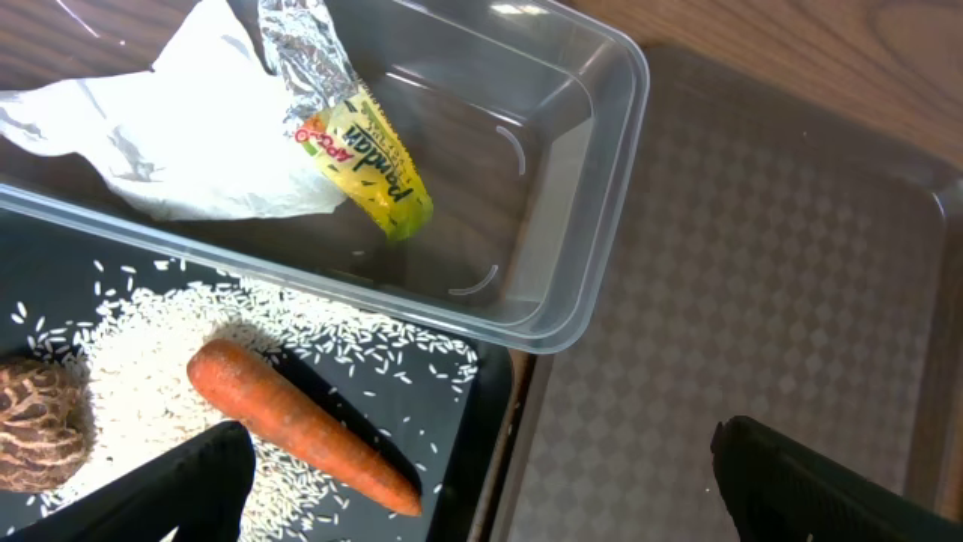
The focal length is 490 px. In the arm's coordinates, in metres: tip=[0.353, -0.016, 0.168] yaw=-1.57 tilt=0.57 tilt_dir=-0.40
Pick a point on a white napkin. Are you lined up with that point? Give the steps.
White napkin: pixel (172, 127)
Going straight down, the gripper lands at: (405, 353)
Offset right in the image ≈ -0.114 m
Offset up in the image ≈ 0.109 m
Image right, in the arm's axes = (cos(yaw), sin(yaw)) = (cos(-1.57), sin(-1.57)) = (0.001, -1.000)
Image up, in the arm's axes = (-sin(yaw), cos(yaw)) = (1.000, 0.001)
Move = offset right × image right + offset up × image up = -0.114 × (0.001, -1.000) + 0.109 × (1.000, 0.001) = (0.109, 0.114) m
Target = tip + move = (0.353, -0.016) + (0.109, 0.114) = (0.462, 0.098) m
Length of the move = √(0.109² + 0.114²) = 0.158 m
Lined up (within 0.02 m)? 0.158 ≥ 0.02, so no
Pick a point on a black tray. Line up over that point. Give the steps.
Black tray: pixel (48, 271)
Going straight down, the gripper lands at: (405, 353)
Offset right in the image ≈ -0.168 m
Offset up in the image ≈ 0.039 m
Image right, in the arm's axes = (cos(yaw), sin(yaw)) = (cos(-1.57), sin(-1.57)) = (0.001, -1.000)
Image up, in the arm's axes = (-sin(yaw), cos(yaw)) = (1.000, 0.001)
Move = offset right × image right + offset up × image up = -0.168 × (0.001, -1.000) + 0.039 × (1.000, 0.001) = (0.039, 0.168) m
Target = tip + move = (0.353, -0.016) + (0.039, 0.168) = (0.392, 0.152) m
Length of the move = √(0.039² + 0.168²) = 0.172 m
Already lined up (within 0.02 m)? 0.172 ≥ 0.02, so no
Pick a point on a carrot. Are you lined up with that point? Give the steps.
Carrot: pixel (243, 386)
Going straight down, the gripper lands at: (405, 353)
Offset right in the image ≈ -0.074 m
Offset up in the image ≈ -0.012 m
Image right, in the arm's axes = (cos(yaw), sin(yaw)) = (cos(-1.57), sin(-1.57)) = (0.001, -1.000)
Image up, in the arm's axes = (-sin(yaw), cos(yaw)) = (1.000, 0.001)
Move = offset right × image right + offset up × image up = -0.074 × (0.001, -1.000) + (-0.012) × (1.000, 0.001) = (-0.012, 0.074) m
Target = tip + move = (0.353, -0.016) + (-0.012, 0.074) = (0.341, 0.058) m
Length of the move = √((-0.012)² + 0.074²) = 0.075 m
Lined up (within 0.02 m)? 0.075 ≥ 0.02, so no
